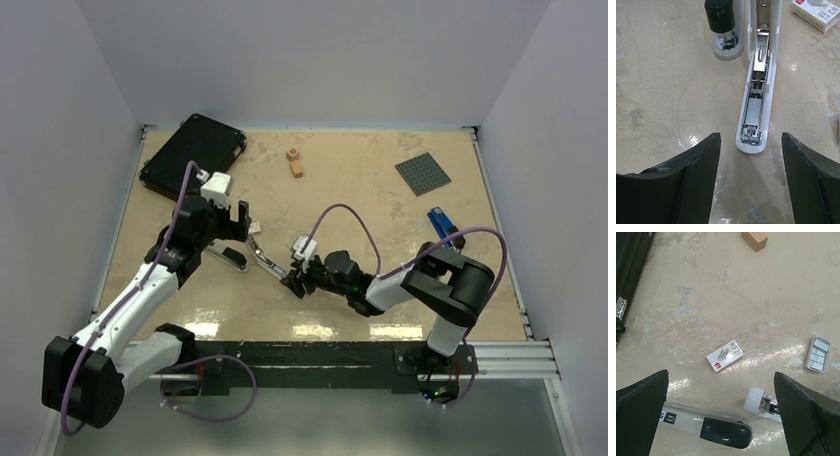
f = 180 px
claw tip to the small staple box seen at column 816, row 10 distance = 17.1 centimetres
